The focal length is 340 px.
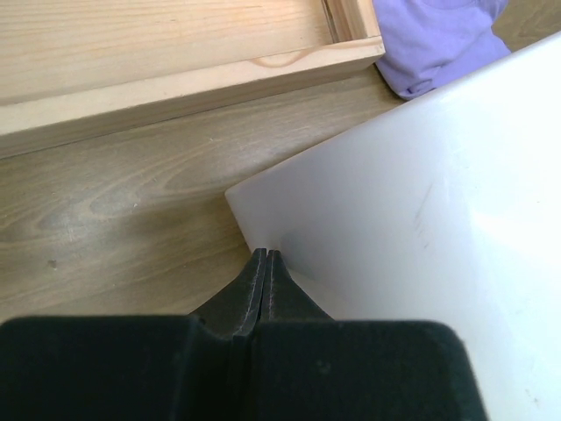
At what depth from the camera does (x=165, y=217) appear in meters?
0.277

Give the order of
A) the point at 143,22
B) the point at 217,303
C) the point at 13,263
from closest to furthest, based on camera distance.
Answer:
the point at 217,303 → the point at 13,263 → the point at 143,22

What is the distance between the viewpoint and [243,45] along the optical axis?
29.7 centimetres

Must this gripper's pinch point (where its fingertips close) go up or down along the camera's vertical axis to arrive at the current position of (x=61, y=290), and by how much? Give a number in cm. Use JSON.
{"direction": "down", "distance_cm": 3.7}

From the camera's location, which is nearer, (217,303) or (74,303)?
(217,303)

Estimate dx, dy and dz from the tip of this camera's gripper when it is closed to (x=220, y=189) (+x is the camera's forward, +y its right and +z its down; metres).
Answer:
(0.144, -0.047, -0.041)

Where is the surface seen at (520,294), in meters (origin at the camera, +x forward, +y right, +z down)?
(0.097, 0.068, 0.023)

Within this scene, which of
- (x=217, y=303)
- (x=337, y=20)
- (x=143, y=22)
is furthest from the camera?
(x=337, y=20)

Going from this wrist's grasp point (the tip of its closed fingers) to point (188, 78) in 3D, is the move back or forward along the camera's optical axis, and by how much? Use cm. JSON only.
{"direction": "forward", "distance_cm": 8.6}

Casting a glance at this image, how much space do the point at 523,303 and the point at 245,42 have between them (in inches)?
11.26

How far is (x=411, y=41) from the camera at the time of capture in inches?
12.91

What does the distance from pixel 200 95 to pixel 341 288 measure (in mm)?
182

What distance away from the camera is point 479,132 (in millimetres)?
93

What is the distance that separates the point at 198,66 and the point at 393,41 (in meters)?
0.185

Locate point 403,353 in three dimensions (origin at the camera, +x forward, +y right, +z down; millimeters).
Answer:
(32, 11, 13)

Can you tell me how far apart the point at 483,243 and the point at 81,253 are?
261 millimetres

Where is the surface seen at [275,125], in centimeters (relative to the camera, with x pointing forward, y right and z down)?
(31.3, -0.7, -8.1)

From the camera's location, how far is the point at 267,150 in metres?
0.310

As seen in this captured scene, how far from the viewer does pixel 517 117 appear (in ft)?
0.298

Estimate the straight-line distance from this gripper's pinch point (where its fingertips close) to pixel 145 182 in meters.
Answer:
0.166

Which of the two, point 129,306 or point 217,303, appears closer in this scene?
point 217,303

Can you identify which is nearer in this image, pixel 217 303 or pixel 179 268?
pixel 217 303

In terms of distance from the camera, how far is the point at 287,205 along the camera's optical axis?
137 mm

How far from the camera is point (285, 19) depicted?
0.313 meters

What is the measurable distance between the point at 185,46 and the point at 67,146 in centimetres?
12.2

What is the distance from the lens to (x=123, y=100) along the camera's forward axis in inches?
8.63

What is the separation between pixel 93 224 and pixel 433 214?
0.245 m
